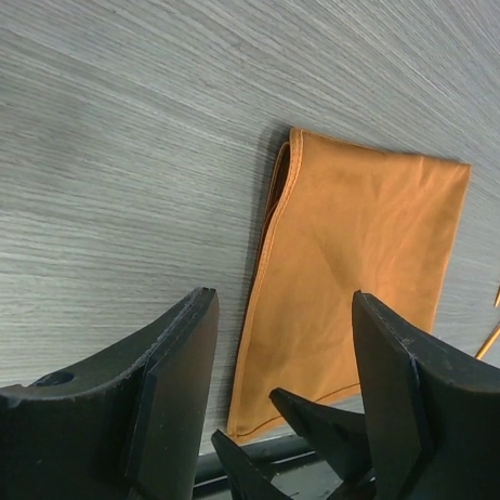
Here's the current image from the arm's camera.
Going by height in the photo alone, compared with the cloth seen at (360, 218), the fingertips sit lower.
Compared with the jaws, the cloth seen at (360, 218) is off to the right.
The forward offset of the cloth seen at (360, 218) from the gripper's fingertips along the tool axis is 0.156 meters.
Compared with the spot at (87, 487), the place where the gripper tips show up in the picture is higher.
